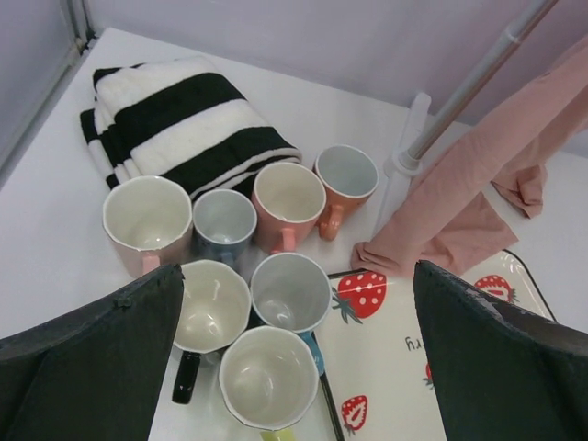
(1) Camera-to-spot at pixel (586, 75) range? Reply in plain English.
Solution: In camera coordinates, the spot at pixel (586, 75) has a depth of 11.1 in.
(2) Camera-to-spot at pixel (181, 118) range? Reply in plain English.
Solution: In camera coordinates, the spot at pixel (181, 118) has a depth of 20.6 in.
(3) Camera-to-spot at pixel (311, 215) range? Reply in plain English.
Solution: In camera coordinates, the spot at pixel (311, 215) has a depth of 18.3 in.
(4) Camera-to-spot at pixel (23, 154) range? Reply in plain English.
Solution: In camera coordinates, the spot at pixel (23, 154) has a depth of 19.8 in.
(5) Camera-to-spot at pixel (401, 143) range? Reply in plain English.
Solution: In camera coordinates, the spot at pixel (401, 143) has a depth of 26.0 in.
(6) Camera-to-spot at pixel (395, 193) range? Reply in plain English.
Solution: In camera coordinates, the spot at pixel (395, 193) has a depth of 23.5 in.
(7) Depth estimate for the spot at pixel (448, 319), please. Reply in plain English.
Solution: The picture puts the spot at pixel (448, 319) at a depth of 4.4 in.
